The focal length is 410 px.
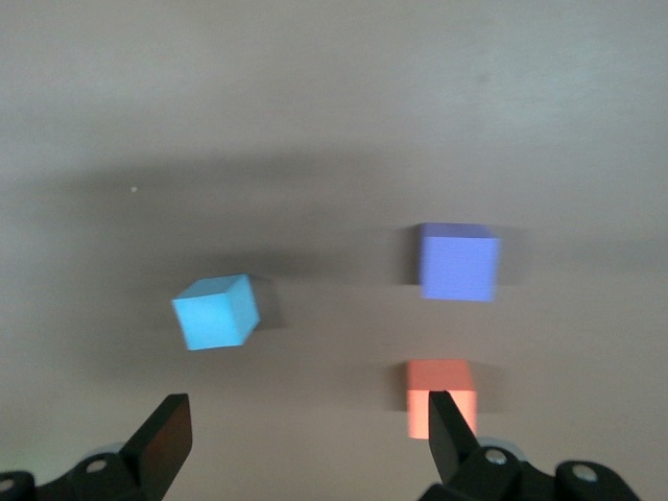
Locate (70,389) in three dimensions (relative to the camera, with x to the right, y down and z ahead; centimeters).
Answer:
(-36.6, 18.9, 54.9)

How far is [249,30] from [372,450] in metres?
0.50

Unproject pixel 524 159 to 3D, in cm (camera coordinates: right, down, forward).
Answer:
(17.9, -8.9, 38.3)

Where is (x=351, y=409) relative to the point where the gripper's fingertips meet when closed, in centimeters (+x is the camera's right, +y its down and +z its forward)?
(2.9, 13.4, 33.1)

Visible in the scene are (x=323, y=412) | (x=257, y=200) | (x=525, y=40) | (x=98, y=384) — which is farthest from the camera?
(x=98, y=384)

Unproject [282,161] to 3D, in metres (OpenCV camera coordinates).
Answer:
(-0.056, -0.094, 0.418)

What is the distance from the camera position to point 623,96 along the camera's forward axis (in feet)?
1.17

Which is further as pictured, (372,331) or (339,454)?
(339,454)

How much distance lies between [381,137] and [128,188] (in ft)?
0.94

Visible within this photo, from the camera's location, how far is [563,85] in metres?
0.36

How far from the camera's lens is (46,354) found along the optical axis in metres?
0.54

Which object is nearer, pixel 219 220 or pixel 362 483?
pixel 219 220

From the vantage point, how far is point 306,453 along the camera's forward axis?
0.53 metres

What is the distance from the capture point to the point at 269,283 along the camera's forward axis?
1.512ft

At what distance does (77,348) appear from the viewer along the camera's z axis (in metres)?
0.53

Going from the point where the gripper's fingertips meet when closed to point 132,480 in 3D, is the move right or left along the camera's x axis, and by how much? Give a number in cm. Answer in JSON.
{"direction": "left", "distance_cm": 3.9}

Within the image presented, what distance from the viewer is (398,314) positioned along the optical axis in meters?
0.45

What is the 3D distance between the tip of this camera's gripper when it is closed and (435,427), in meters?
0.05

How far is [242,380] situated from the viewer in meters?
0.51

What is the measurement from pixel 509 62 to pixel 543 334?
0.910 ft

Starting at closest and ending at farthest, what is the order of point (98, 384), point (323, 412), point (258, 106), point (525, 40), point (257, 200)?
point (525, 40)
point (258, 106)
point (257, 200)
point (323, 412)
point (98, 384)

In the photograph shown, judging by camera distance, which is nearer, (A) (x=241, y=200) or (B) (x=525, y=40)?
(B) (x=525, y=40)

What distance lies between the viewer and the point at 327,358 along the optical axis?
479 millimetres

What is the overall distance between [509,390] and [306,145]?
1.160 ft

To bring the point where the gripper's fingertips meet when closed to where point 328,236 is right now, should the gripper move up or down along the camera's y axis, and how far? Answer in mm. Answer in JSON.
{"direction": "up", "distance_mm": 77}

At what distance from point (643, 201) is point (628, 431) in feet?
0.86

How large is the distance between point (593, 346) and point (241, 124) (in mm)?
437
